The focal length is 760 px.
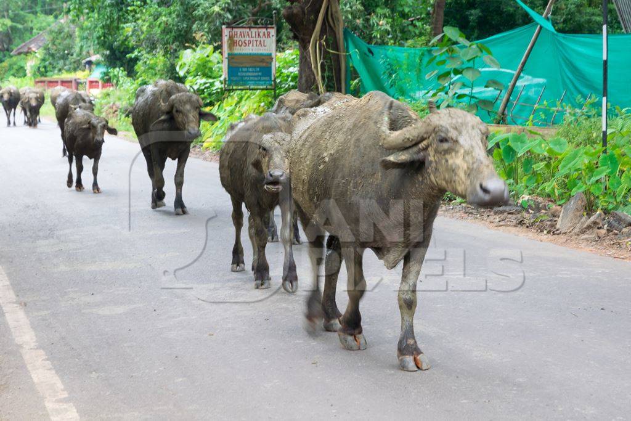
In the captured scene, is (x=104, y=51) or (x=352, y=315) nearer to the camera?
(x=352, y=315)

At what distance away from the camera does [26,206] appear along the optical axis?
11680mm

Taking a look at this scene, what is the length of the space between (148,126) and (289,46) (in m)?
11.7

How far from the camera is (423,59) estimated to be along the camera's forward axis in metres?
13.1

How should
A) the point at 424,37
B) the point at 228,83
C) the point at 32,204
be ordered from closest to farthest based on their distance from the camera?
the point at 32,204
the point at 228,83
the point at 424,37

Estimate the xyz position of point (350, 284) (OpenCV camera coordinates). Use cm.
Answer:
(24, 51, 522)

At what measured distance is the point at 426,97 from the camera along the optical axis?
12.9 m

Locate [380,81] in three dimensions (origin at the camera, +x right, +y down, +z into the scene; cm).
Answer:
(116, -230, 1355)

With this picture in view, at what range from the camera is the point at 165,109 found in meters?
10.8

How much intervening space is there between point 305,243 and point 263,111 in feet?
31.5

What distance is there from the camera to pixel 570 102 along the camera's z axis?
12.1m

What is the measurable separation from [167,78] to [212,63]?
4.05 meters

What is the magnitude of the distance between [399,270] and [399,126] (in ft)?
9.45

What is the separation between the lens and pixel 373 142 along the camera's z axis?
4.94 meters

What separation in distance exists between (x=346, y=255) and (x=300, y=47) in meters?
8.90

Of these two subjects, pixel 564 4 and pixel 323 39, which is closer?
pixel 323 39

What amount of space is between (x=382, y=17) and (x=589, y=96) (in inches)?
364

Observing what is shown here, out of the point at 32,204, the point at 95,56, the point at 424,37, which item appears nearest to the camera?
the point at 32,204

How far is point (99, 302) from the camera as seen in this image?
664 cm

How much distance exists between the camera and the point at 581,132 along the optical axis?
34.7 ft

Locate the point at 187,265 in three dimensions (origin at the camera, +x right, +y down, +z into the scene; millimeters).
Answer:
(-1329, 574, 7879)

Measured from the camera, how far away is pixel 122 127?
89.7 ft

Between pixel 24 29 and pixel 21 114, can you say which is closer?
pixel 21 114
